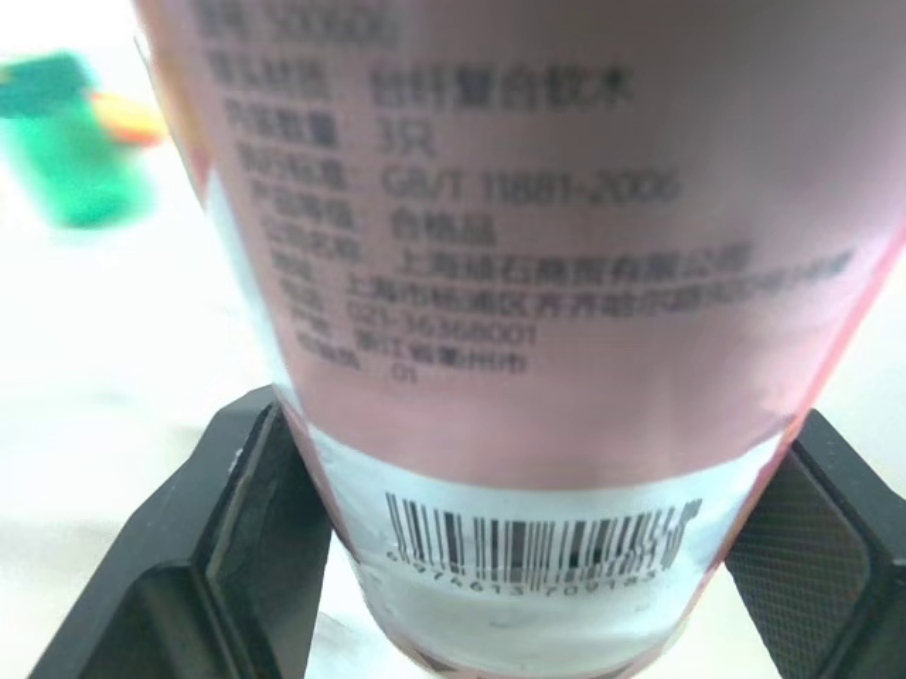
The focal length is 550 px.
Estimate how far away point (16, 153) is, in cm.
34.9
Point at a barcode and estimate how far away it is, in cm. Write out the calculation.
Location: (535, 555)
Opposite edges: (397, 539), (680, 546)
Size in pixels = √((680 − 397)² + (546 − 539)²) = 283 px
Actual size ≈ 3.0 cm
Depth = focal length × actual size ÷ size in pixels = 550 × 3.0 ÷ 283 = 5.8 cm
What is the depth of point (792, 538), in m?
0.065
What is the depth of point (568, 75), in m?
0.033
